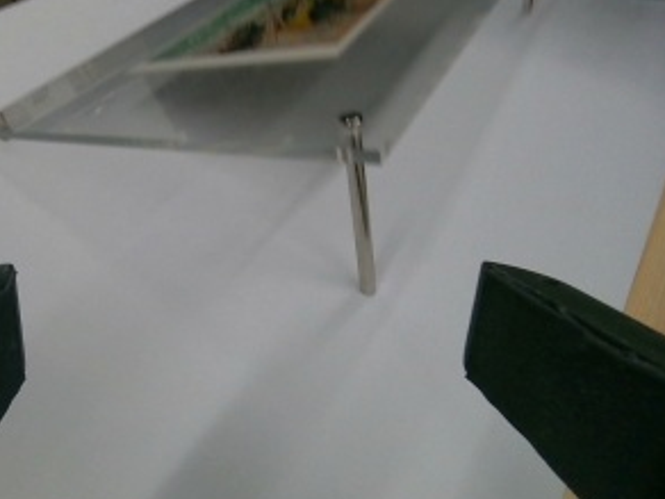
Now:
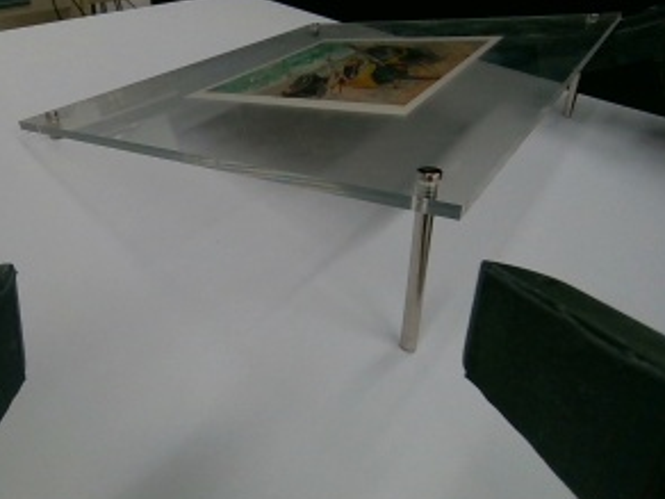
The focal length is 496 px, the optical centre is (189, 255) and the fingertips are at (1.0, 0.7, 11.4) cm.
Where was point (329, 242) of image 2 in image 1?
[284, 198]
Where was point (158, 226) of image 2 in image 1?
[117, 211]
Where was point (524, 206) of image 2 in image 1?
[479, 122]
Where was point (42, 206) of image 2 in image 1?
[3, 211]
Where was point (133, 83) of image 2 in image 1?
[75, 66]
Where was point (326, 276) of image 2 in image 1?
[284, 233]
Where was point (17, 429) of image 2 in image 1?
[15, 430]
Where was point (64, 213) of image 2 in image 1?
[25, 214]
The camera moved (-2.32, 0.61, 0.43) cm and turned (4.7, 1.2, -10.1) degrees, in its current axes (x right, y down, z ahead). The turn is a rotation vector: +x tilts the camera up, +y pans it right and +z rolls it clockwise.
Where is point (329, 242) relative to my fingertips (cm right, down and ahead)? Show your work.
Same point in image 1: (284, 198)
Lens distortion: small
Without the rotation = (284, 198) rotated by (-4.7, -1.2, 10.1) degrees = (278, 255)
Disparity in x = 278 − 329 = -51 px
Pixels from centre = 278 − 189 = 89 px
Depth = (focal length × move right − pixels from centre × move ahead) ÷ disparity = (496 × (-2.32) − 89 × 0.43) ÷ (-51) = (-1150.72 − 38.27) ÷ (-51) = -1188.99 ÷ (-51) = 23.3 cm
Right of the camera = (x − centre x) × depth ÷ focal length = (329 − 189) × 23.3 ÷ 496 = 6.6 cm
Down from the camera = (y − centre y) × depth ÷ focal length = (242 − 255) × 23.3 ÷ 496 = -0.6 cm
From the fingertips = (right, down, depth) − fingertips = (6.6, -0.6, 23.3) − (1.0, 0.7, 11.4) = (5.6, -1.3, 11.9) cm
Is that point where the fingertips would close? no
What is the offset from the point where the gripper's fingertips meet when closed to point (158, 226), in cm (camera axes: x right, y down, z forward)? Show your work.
Same point in image 1: (117, 211)
Lens distortion: small
Without the rotation = (117, 211) rotated by (-4.7, -1.2, 10.1) degrees = (112, 239)
Disparity in x = 112 − 158 = -46 px
Pixels from centre = 112 − 189 = -77 px
Depth = (focal length × move right − pixels from centre × move ahead) ÷ disparity = (496 × (-2.32) − (-77) × 0.43) ÷ (-46) = (-1150.72 − (-33.11)) ÷ (-46) = -1117.61 ÷ (-46) = 24.3 cm
Right of the camera = (x − centre x) × depth ÷ focal length = (158 − 189) × 24.3 ÷ 496 = -1.5 cm
Down from the camera = (y − centre y) × depth ÷ focal length = (226 − 255) × 24.3 ÷ 496 = -1.4 cm
From the fingertips = (right, down, depth) − fingertips = (-1.5, -1.4, 24.3) − (1.0, 0.7, 11.4) = (-2.5, -2.1, 12.9) cm
Is that point where the fingertips would close? no
